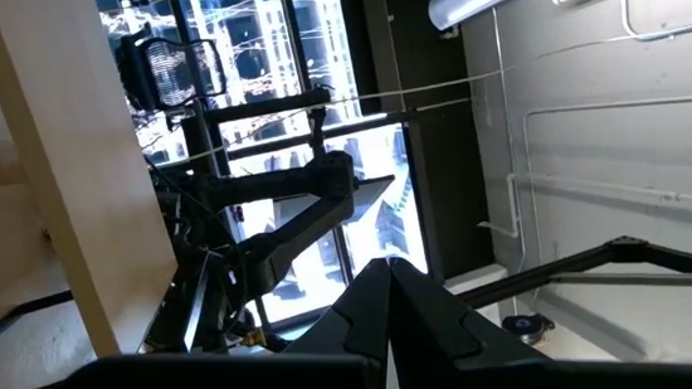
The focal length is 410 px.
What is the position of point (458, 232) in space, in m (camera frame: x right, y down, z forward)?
(1.054, 0.355, 3.803)

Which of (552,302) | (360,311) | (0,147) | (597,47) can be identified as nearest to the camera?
(360,311)

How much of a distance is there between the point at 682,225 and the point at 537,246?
1211 millimetres

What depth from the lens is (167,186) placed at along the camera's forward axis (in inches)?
27.38

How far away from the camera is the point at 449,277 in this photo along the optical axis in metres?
3.840

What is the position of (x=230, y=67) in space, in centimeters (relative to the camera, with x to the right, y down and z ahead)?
(-94.8, -104.6, 337.8)

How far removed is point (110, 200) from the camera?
0.879ft

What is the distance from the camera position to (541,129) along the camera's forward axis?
3.059 m

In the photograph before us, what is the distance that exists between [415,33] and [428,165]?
1.131 m

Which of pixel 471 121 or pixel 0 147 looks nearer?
pixel 0 147

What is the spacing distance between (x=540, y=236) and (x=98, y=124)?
3.569 metres

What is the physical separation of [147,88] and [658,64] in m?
3.170

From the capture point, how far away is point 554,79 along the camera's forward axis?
2.843 meters

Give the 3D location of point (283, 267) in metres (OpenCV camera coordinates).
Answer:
(-0.090, 0.106, 0.590)

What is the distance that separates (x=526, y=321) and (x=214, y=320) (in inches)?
137.30

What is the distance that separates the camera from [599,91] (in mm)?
2531

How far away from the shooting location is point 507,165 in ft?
11.412

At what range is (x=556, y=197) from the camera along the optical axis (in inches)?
120.88

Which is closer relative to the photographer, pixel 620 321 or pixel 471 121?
pixel 620 321

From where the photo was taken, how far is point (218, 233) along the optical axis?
72.0 centimetres

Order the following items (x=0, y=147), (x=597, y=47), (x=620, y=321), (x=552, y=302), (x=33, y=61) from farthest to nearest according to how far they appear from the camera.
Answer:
(x=552, y=302) > (x=620, y=321) > (x=597, y=47) > (x=0, y=147) > (x=33, y=61)

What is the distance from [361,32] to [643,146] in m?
2.266

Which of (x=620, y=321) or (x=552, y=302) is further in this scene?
(x=552, y=302)
